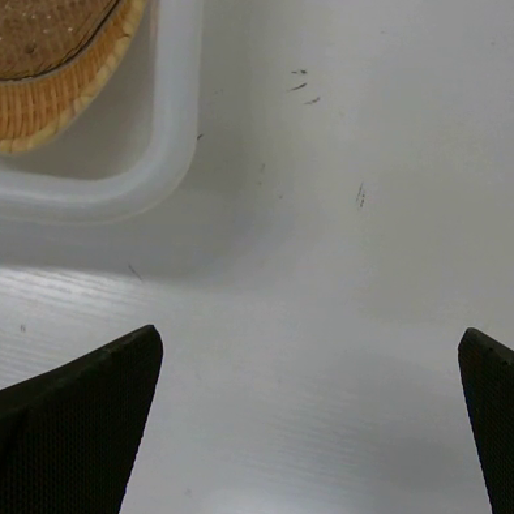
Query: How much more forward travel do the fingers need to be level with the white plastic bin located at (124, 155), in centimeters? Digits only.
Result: 19
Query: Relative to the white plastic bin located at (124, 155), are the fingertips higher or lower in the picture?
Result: lower
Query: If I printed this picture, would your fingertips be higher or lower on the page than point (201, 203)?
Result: lower
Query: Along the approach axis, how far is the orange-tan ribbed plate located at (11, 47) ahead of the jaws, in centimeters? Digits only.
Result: 21
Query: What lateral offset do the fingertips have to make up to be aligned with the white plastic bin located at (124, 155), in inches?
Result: 5 left
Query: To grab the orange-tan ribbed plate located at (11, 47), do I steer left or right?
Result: left
